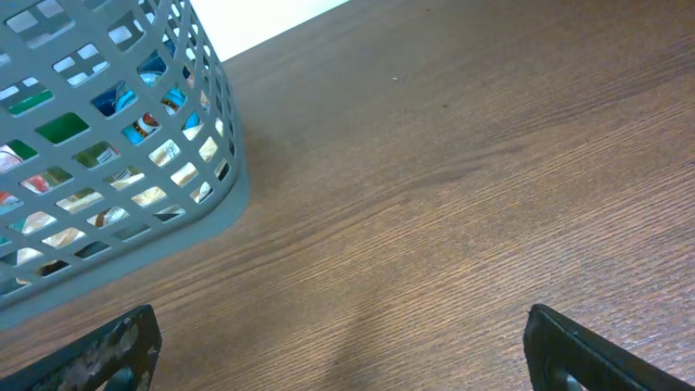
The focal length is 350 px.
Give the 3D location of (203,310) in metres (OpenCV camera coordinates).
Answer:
(-0.107, 0.088, 0.266)

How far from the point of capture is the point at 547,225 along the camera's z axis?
224 millimetres

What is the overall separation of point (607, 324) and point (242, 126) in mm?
378

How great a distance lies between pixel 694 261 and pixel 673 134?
0.322 feet

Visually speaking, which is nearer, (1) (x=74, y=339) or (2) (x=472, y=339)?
(2) (x=472, y=339)

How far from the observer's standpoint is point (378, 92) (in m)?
0.372

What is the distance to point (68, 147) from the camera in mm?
222

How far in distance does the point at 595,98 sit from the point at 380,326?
243mm

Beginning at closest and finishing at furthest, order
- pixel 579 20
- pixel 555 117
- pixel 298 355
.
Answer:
pixel 298 355 → pixel 555 117 → pixel 579 20

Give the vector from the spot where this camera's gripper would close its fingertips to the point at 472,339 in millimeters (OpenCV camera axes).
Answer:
(72, 46, 101)

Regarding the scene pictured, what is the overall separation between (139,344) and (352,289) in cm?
16.8

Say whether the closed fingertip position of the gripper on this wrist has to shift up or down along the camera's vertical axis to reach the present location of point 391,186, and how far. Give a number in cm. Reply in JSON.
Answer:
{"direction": "up", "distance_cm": 4.1}

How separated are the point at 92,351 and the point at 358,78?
14.85 inches

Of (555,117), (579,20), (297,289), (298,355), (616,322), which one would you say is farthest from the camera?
(579,20)

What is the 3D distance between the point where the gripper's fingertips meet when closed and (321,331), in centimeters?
14.2

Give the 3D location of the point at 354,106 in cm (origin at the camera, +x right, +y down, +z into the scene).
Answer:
(1.1, -9.1, 37.0)

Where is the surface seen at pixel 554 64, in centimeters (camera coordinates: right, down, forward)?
(18.9, -11.7, 31.5)

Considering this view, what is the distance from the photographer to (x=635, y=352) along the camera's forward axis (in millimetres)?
169

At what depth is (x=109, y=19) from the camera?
7.72 inches

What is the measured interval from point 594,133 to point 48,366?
1.031ft

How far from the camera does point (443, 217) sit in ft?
0.825

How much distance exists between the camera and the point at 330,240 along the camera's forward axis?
0.886ft

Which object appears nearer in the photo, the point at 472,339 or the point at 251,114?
the point at 472,339

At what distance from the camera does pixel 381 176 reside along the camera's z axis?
0.295 metres

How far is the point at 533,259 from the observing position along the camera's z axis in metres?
0.213

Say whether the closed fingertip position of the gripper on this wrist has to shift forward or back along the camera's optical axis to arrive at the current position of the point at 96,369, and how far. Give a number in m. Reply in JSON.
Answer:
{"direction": "back", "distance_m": 0.028}

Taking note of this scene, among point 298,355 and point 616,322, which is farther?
point 298,355
